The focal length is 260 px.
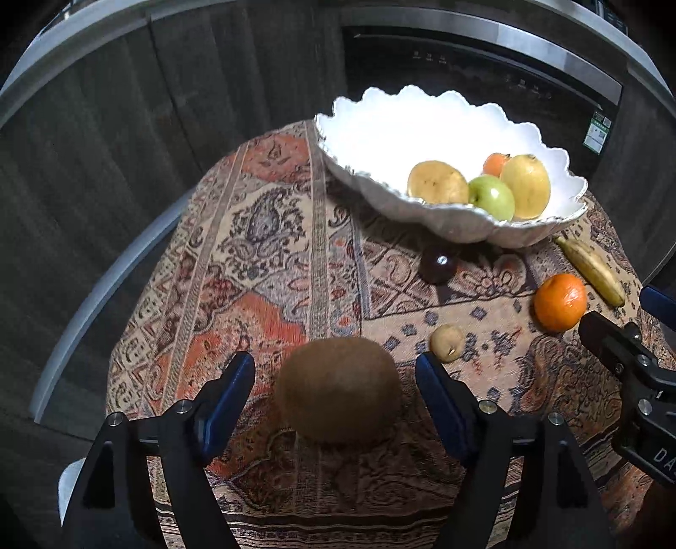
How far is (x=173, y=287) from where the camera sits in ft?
0.649

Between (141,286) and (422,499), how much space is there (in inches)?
18.76

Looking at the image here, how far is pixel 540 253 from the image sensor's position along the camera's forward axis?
0.191 meters

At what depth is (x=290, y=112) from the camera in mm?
465

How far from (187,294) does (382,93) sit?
33.2cm

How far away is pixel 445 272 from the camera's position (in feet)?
0.563

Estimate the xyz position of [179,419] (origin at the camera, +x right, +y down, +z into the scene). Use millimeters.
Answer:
(-48, 41, 62)

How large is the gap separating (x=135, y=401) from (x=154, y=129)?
35.9 cm

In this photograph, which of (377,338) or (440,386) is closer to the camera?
(440,386)

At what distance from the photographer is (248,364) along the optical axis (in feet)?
0.344

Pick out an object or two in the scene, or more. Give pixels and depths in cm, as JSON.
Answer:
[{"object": "patterned tablecloth", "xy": [262, 253], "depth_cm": 20.8}, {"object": "kiwi", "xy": [338, 390], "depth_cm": 10.3}]

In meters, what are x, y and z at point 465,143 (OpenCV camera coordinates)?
(0.176, -0.192, 0.278)

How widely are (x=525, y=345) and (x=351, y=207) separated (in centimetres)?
19.0

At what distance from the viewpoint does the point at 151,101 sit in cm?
22.6

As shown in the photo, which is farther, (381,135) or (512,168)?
(381,135)

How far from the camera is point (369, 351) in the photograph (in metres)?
0.116

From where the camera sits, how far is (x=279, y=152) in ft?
1.022
